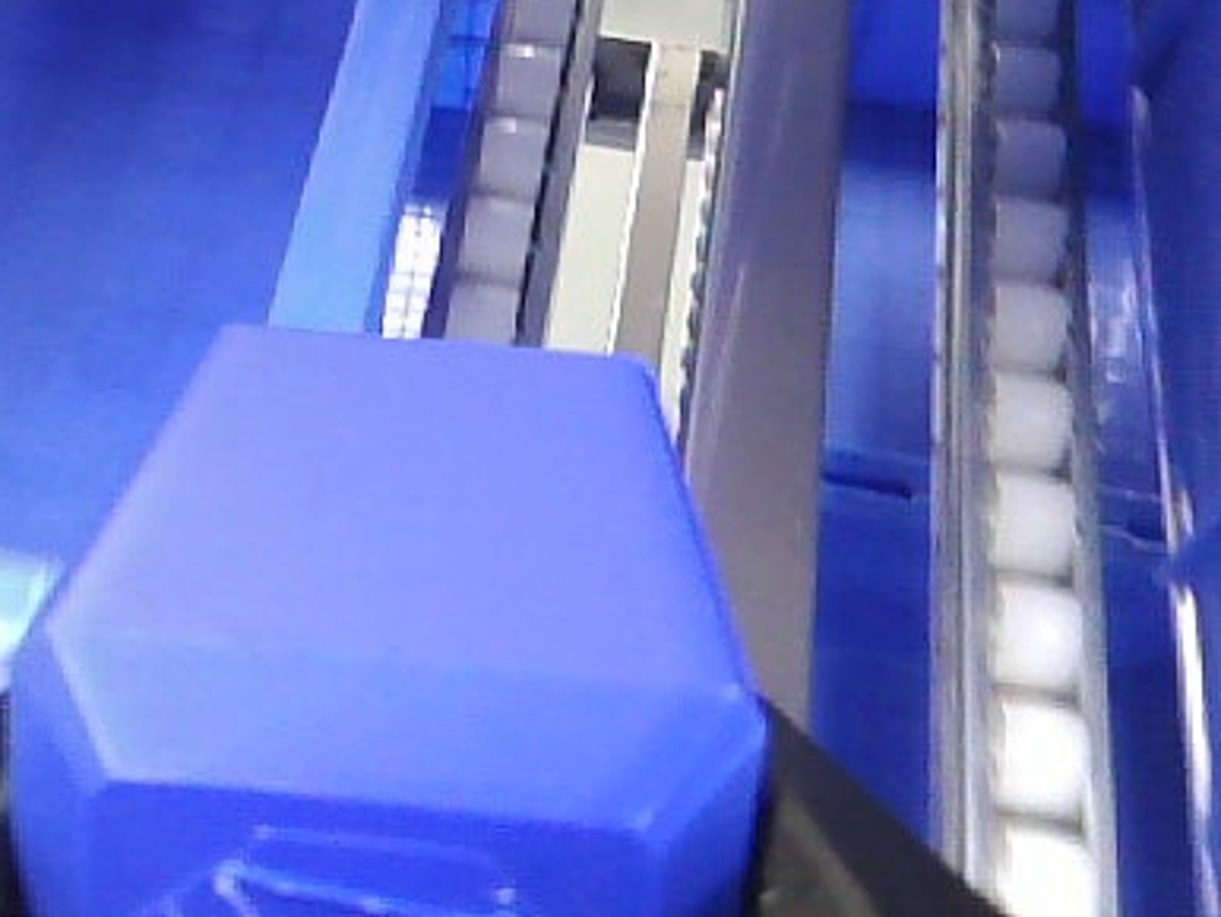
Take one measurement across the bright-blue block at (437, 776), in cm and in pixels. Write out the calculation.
Actual size: about 4.3 cm
Endpoints: (11, 776), (767, 776)
Apparent size = 767 - 11 = 756 px
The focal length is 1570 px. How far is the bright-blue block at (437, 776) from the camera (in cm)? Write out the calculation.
Distance from the camera = focal length * actual size / apparent size = 1570 * 4.3 / 756 = 8.9 cm
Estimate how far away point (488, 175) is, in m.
0.533
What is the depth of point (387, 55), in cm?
32.2
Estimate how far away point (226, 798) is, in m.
0.080
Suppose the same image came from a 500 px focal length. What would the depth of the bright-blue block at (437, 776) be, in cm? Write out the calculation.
Distance from the camera = focal length * actual size / apparent size = 500 * 4.3 / 756 = 2.8 cm
